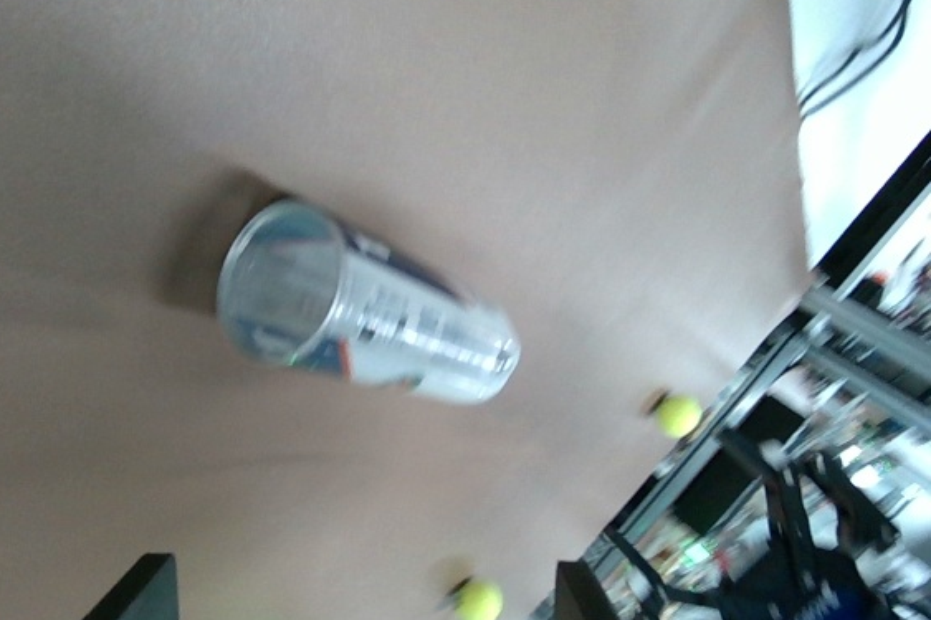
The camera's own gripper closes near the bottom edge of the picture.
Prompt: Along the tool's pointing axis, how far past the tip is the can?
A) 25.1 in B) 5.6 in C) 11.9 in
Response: B

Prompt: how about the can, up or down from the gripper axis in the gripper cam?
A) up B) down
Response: A

